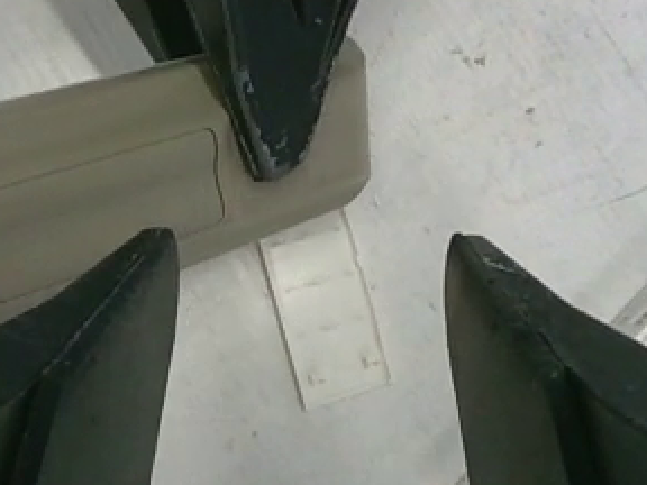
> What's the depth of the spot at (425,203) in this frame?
27.9 centimeters.
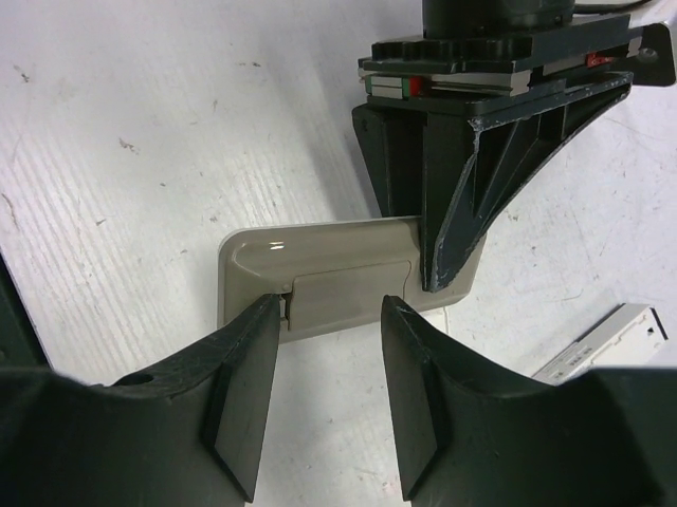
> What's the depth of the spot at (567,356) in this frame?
26.3 centimeters.
